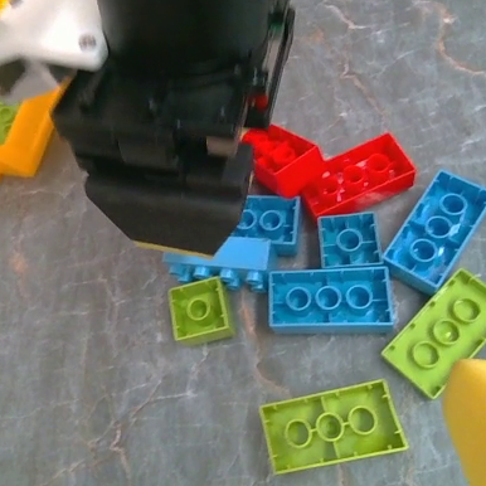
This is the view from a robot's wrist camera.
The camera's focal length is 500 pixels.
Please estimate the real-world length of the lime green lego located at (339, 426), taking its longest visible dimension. About 65 mm.
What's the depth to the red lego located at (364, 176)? About 295 mm.
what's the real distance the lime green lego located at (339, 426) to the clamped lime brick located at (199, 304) About 98 mm.
